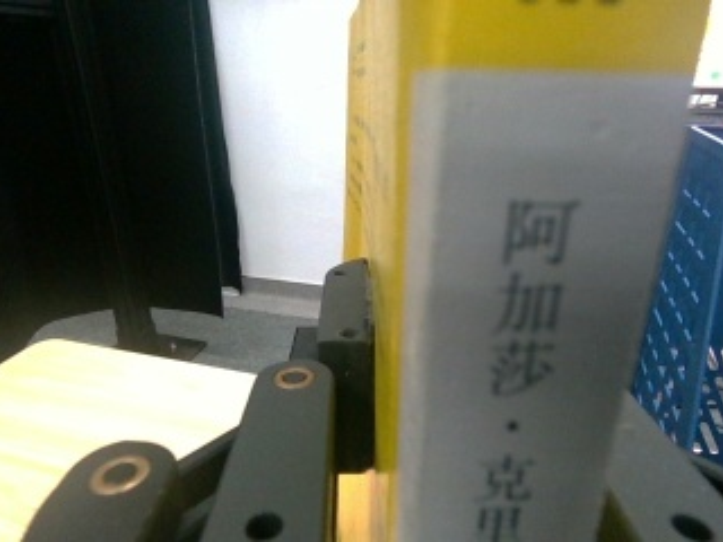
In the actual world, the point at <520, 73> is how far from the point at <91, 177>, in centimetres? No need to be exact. 162 cm
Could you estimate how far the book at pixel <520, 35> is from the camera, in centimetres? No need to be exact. 3 cm
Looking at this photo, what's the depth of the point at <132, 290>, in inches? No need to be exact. 62 in
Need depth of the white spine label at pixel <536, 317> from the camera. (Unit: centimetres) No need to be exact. 4 cm
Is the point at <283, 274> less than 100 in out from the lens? yep
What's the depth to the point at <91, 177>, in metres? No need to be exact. 1.42 m
